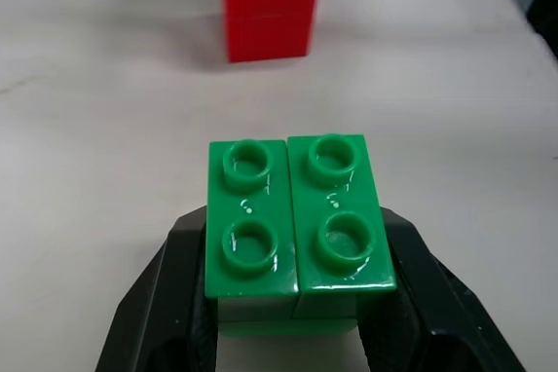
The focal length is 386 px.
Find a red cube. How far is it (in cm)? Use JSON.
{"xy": [268, 11], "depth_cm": 12.6}
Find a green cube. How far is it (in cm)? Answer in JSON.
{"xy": [297, 225], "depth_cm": 7.1}
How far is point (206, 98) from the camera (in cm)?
13.7
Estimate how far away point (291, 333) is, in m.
0.088
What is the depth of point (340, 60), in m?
0.146
